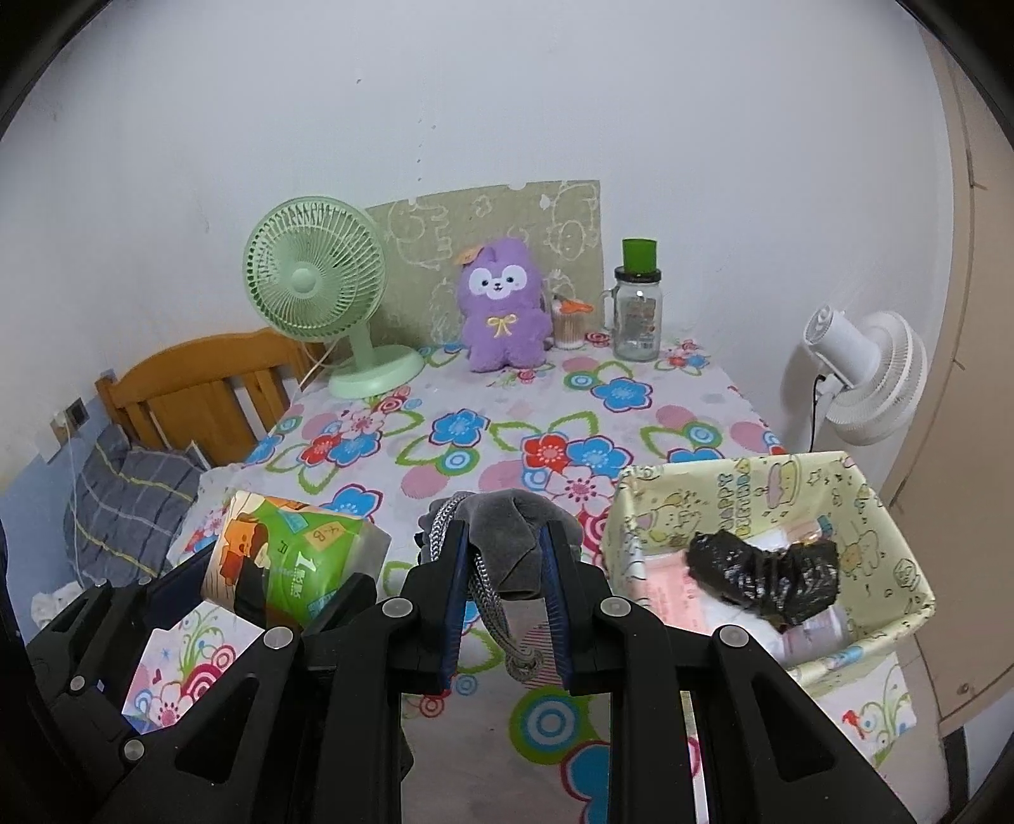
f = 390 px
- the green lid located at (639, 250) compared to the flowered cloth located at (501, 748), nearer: The flowered cloth
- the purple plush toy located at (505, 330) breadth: 12 cm
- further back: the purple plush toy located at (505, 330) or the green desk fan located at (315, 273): The purple plush toy
